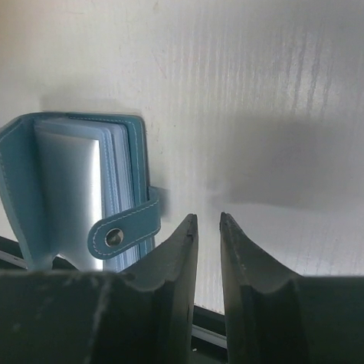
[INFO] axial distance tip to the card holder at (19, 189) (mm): 24
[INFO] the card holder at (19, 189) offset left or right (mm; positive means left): 109
